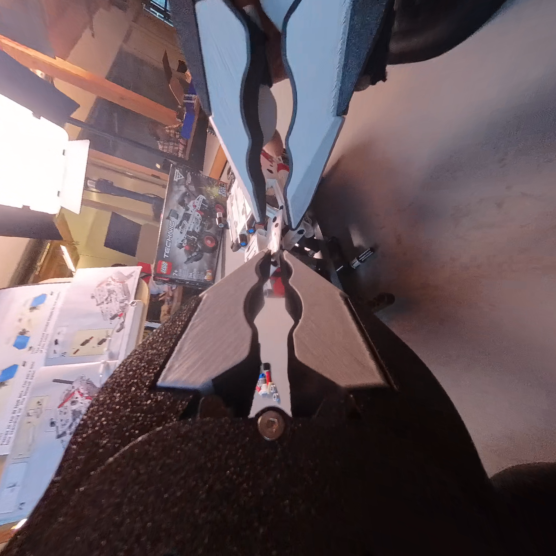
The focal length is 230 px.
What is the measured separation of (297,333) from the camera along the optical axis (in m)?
0.080

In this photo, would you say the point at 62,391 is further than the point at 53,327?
No

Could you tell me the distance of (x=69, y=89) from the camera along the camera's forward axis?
3.636m

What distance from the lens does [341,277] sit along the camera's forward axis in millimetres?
197

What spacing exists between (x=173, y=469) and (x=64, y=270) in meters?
5.849

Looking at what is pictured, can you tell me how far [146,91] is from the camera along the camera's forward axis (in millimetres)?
3983

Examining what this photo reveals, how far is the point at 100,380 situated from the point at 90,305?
0.150 m

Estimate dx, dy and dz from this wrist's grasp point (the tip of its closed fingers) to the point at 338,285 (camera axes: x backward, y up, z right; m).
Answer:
(-0.023, -0.020, 0.046)

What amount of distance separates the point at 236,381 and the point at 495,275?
12.4cm

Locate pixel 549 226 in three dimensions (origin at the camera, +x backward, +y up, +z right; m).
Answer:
(-0.096, 0.021, 0.112)

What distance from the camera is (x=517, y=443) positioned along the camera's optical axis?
94 millimetres

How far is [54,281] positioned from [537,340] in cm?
67.8

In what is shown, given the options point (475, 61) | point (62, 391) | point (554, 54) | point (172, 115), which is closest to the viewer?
point (554, 54)

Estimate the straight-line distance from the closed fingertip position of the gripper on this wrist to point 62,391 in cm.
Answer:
46.1

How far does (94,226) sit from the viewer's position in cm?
406.5

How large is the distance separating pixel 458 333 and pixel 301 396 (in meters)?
0.136

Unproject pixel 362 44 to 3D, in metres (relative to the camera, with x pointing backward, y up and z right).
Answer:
(-0.088, 0.088, 0.032)

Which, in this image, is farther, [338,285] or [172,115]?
[172,115]

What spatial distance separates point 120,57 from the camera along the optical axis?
3967mm

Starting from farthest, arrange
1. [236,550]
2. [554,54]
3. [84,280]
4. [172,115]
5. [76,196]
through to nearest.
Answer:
[172,115] → [76,196] → [84,280] → [554,54] → [236,550]

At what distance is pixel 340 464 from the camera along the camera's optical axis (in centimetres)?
4.6

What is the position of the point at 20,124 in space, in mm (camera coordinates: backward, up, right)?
(-488, 320, -538)

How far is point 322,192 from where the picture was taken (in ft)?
0.796

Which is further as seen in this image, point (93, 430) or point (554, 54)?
point (554, 54)

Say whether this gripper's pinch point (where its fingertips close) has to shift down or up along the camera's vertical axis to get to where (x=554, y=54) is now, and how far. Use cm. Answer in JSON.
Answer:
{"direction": "up", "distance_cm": 8.4}

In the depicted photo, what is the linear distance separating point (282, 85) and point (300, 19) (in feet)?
1.232

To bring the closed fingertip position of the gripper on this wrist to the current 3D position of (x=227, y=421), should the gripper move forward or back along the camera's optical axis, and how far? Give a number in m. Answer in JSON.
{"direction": "back", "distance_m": 0.100}
